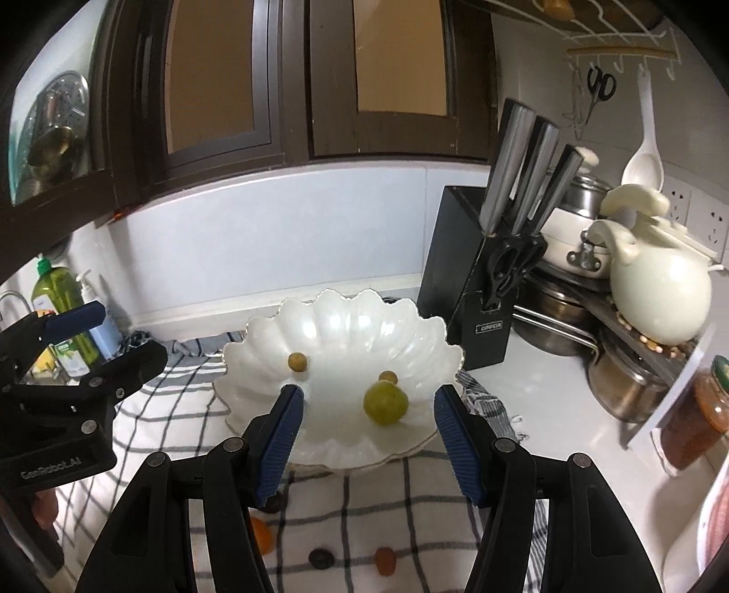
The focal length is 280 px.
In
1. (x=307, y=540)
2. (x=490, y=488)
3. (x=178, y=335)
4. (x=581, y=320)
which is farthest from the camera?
(x=178, y=335)

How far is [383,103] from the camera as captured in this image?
38.8cm

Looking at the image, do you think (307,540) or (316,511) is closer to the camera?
(307,540)

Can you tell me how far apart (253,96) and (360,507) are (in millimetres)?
654

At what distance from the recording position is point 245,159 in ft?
1.453

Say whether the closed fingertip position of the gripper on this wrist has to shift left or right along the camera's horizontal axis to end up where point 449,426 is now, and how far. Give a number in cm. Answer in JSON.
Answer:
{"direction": "right", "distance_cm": 2.9}

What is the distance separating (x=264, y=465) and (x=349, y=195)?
1.300ft

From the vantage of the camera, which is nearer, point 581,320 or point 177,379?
point 581,320

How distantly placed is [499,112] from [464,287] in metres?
0.400

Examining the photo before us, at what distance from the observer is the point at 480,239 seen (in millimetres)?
258

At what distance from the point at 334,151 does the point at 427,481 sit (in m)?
0.483

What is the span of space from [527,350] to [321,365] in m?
0.321

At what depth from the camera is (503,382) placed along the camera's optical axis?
34.9cm

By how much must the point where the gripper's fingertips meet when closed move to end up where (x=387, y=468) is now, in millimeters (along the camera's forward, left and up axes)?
(129, -18, -122)

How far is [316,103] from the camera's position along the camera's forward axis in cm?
35.7

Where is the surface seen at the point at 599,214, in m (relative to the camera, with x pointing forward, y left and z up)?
(0.270, -0.316, 0.136)

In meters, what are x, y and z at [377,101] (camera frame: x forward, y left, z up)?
(0.383, -0.015, 0.364)

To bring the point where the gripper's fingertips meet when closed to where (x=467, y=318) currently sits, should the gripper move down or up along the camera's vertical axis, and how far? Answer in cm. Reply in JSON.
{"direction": "up", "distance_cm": 3.1}

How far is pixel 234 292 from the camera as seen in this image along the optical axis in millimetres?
444

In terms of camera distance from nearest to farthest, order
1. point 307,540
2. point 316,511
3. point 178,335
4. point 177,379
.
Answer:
point 307,540, point 316,511, point 177,379, point 178,335

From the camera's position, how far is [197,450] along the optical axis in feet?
0.864

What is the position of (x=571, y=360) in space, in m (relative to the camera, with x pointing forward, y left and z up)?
(0.371, -0.333, -0.076)

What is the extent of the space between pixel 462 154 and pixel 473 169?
52mm

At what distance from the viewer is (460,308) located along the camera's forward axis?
1.082 ft

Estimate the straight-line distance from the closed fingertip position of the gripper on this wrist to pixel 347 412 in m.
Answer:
0.204

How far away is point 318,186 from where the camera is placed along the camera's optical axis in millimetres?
381
